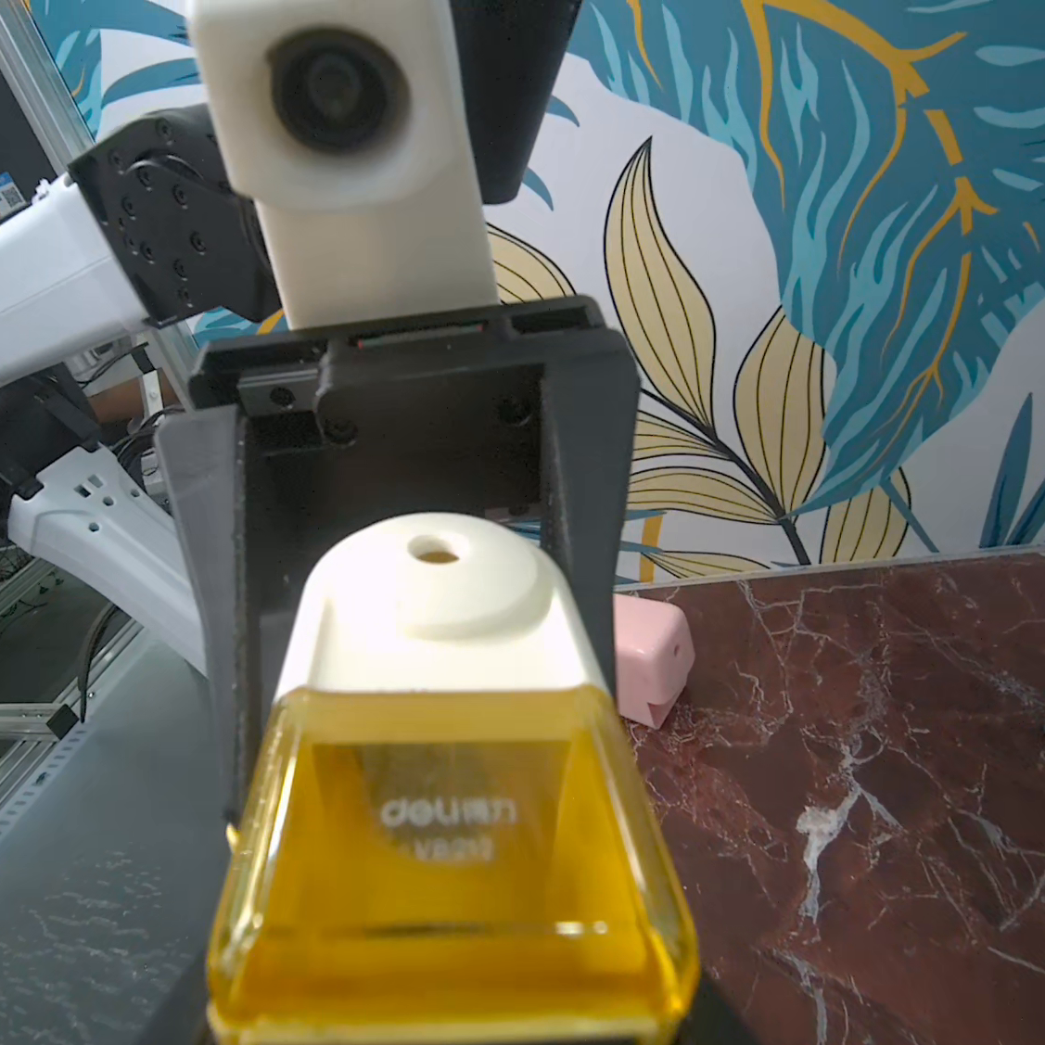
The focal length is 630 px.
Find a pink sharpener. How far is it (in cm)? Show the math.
Location: (656, 655)
Edges: (653, 600), (657, 726)
Size in the image = sqrt((657 - 653)**2 + (726 - 600)**2) = 126 px
Real size ~ 8.7 cm
Distance from the camera = focal length * real size / size in the image = 630 * 8.7 / 126 = 43.5 cm
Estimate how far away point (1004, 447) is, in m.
0.50
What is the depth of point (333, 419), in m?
0.14
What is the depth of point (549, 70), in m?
0.17
